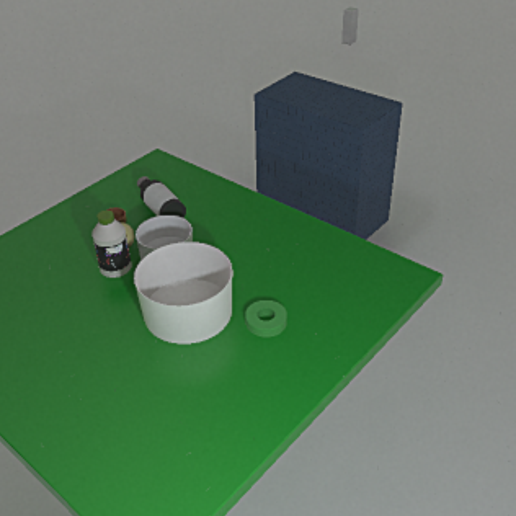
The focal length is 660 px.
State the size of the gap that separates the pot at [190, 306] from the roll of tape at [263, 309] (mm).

27

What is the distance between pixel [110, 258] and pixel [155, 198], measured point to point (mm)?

204

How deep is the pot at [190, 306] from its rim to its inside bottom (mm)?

84

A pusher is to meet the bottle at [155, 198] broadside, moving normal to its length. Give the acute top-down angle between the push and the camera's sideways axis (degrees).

33

